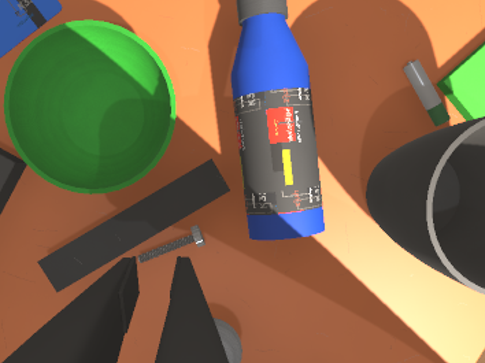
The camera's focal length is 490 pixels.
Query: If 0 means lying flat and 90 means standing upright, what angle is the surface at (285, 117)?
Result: 9 deg
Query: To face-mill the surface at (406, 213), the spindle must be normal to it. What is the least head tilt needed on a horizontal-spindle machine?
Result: 2 deg
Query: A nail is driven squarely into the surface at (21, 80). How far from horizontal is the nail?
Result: 17 deg
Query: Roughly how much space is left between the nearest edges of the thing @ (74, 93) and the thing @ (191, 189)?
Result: 0.5 inches
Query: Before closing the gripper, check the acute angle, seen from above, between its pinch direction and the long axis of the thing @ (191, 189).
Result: 30 deg
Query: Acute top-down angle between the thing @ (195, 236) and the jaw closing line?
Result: 21 deg
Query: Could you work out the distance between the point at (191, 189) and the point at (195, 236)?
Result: 1.2 inches
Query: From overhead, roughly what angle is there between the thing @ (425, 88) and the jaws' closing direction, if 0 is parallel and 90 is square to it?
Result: 59 deg
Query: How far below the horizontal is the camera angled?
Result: 87 deg
